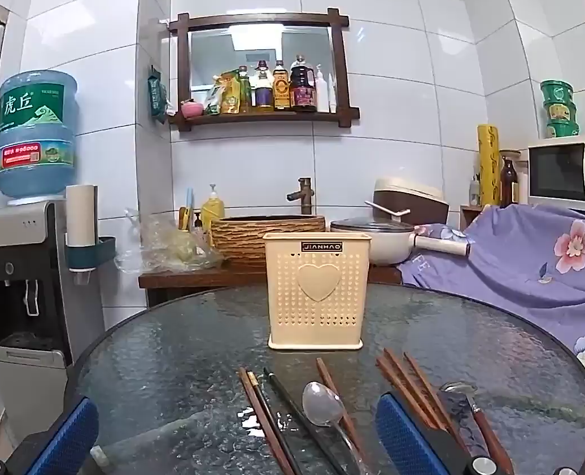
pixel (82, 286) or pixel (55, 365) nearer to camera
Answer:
Pixel (55, 365).
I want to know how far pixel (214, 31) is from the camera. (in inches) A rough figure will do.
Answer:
54 inches.
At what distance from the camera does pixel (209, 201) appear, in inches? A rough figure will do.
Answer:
53 inches.
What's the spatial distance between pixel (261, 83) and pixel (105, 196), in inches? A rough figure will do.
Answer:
30 inches.
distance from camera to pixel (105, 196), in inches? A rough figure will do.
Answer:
39 inches.
